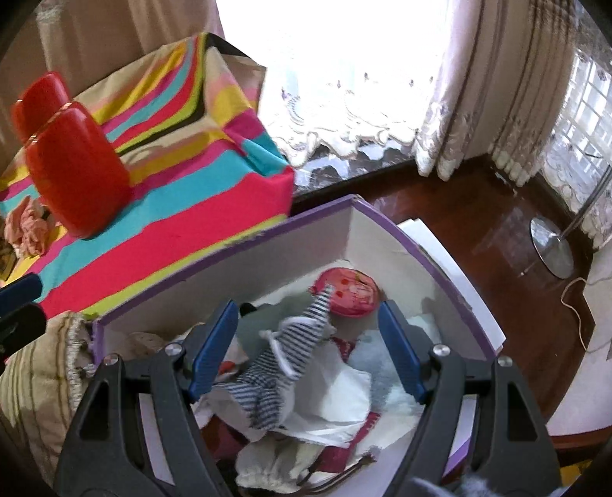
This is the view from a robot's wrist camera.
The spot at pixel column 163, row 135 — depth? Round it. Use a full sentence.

Relative to the camera, the spot at pixel column 163, row 135 sits at a depth of 0.35 m.

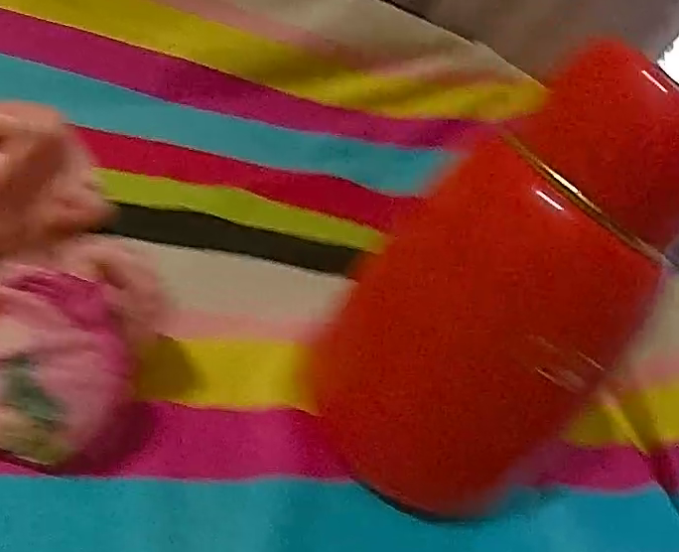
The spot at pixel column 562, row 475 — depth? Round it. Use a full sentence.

Relative to the camera, the spot at pixel column 562, row 475 sits at a depth of 0.36 m.

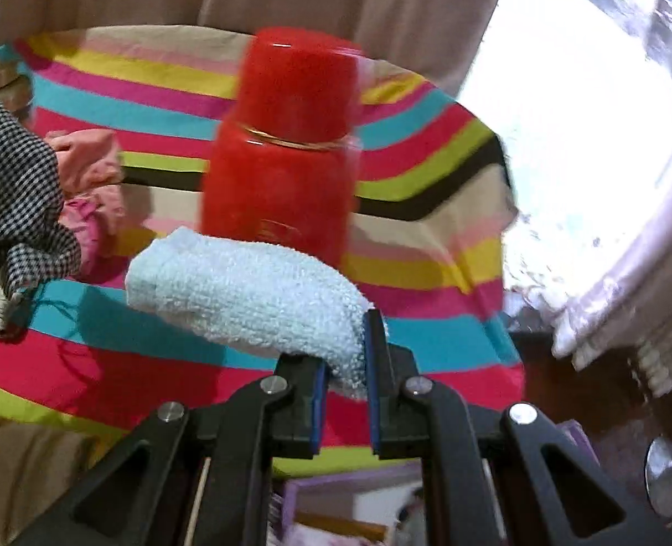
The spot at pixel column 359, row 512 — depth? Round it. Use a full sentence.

Relative to the camera, the spot at pixel column 359, row 512 sits at a depth of 0.28 m.

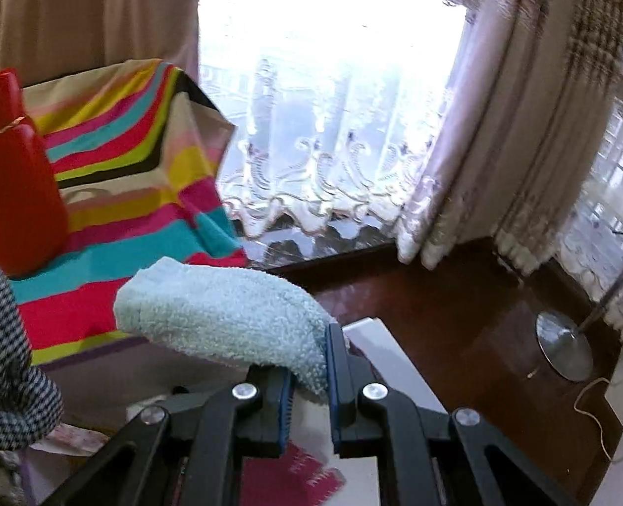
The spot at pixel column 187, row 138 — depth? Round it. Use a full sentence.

Relative to the camera, the spot at pixel column 187, row 138 sits at a depth of 0.35 m.

